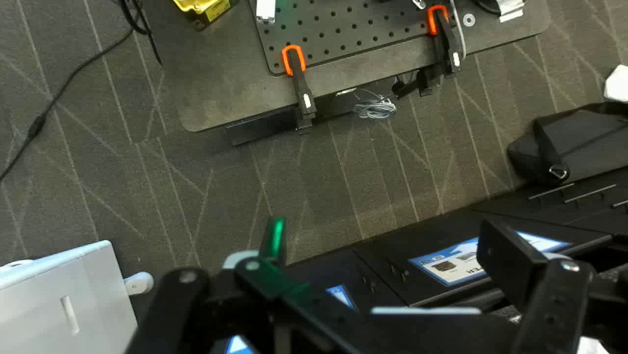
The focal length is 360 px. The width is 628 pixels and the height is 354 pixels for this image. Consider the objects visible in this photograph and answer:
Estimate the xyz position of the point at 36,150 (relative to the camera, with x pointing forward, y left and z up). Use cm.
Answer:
(129.0, 99.8, 10.2)

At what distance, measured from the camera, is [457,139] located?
1.43 metres

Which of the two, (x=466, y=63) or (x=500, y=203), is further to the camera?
(x=466, y=63)

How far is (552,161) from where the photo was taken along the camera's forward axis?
1277mm

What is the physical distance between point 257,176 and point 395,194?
21.24 inches

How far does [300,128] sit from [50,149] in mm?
1147

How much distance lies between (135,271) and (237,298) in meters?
1.41

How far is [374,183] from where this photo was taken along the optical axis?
1.41 metres

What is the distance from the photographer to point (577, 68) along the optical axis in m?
1.49

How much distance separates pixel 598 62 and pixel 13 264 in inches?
93.93

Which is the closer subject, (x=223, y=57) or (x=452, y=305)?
(x=223, y=57)

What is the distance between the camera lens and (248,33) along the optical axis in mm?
543

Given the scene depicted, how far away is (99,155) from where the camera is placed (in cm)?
131.1

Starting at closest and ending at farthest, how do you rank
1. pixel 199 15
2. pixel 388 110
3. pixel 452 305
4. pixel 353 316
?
pixel 353 316
pixel 199 15
pixel 452 305
pixel 388 110

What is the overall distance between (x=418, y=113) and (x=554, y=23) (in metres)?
0.69

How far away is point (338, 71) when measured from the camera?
563mm

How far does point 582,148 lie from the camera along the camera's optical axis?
1290mm

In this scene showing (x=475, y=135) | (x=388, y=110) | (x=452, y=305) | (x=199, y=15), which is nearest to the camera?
(x=199, y=15)

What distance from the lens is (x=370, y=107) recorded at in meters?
1.05

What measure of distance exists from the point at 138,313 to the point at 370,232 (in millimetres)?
912

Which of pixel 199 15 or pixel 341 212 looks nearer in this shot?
pixel 199 15

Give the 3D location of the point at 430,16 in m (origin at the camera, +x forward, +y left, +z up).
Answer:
(0.568, -0.181, 0.256)

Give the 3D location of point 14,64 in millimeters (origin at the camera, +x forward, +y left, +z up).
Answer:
(1284, 1071, 410)
